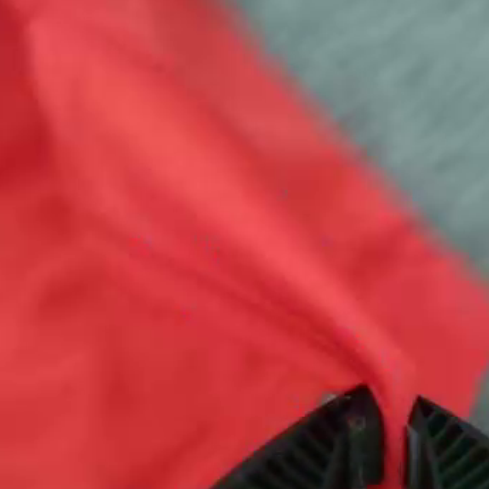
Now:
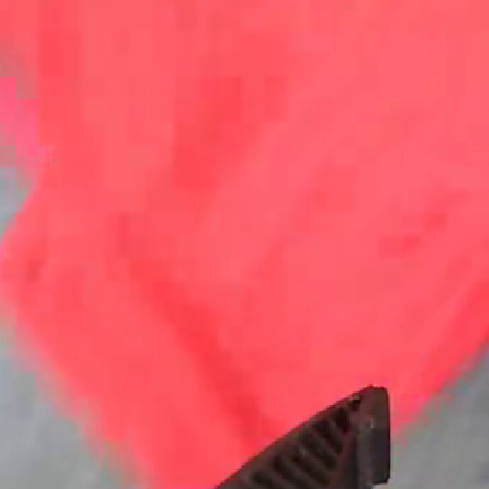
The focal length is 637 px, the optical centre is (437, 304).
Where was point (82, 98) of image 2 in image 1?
out of view
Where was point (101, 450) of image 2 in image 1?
out of view
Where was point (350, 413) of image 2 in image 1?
on the gripper
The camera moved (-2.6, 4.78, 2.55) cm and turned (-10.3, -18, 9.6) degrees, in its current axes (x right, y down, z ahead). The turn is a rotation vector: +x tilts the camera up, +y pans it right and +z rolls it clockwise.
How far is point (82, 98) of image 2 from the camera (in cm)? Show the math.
In image 1: out of view, so can't triangulate
Depth by eye ≈ 19.6 cm
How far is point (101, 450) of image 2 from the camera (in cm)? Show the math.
In image 1: out of view, so can't triangulate
Depth by eye ≈ 21.7 cm
